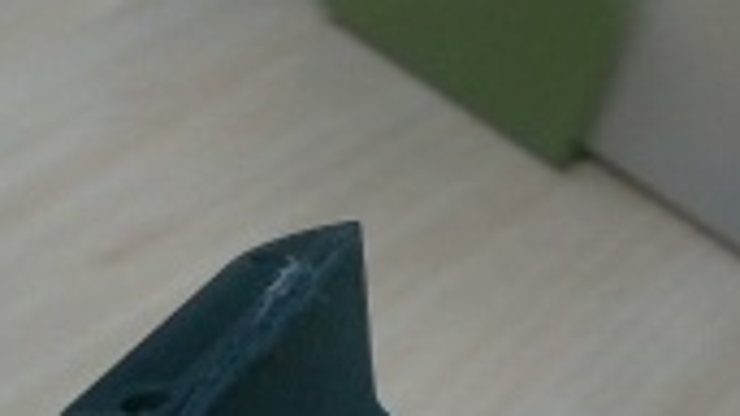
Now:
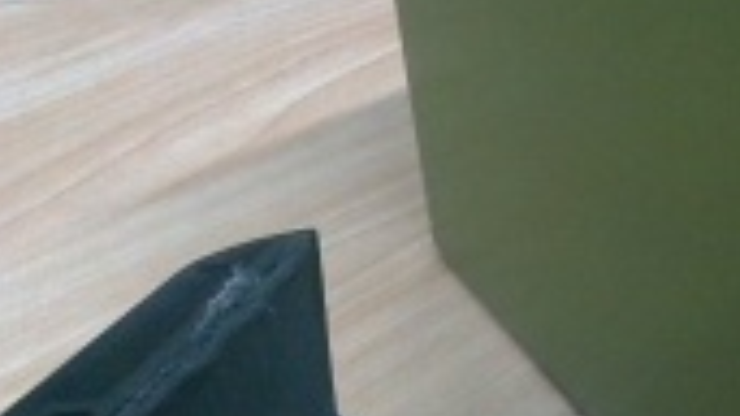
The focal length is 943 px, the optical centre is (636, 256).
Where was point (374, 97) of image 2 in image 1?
out of view
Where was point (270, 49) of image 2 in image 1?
out of view
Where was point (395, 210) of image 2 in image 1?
out of view
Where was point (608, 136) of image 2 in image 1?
out of view
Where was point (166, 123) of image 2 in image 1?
out of view
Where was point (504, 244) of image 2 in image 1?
out of view
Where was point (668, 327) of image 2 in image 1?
out of view
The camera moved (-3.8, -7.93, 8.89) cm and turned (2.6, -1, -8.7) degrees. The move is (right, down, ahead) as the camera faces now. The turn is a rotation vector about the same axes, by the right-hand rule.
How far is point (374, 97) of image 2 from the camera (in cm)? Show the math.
Match in image 1: out of view, so can't triangulate
Estimated depth: about 27.3 cm
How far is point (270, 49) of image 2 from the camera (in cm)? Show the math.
Match in image 1: out of view, so can't triangulate
Estimated depth: about 28.8 cm
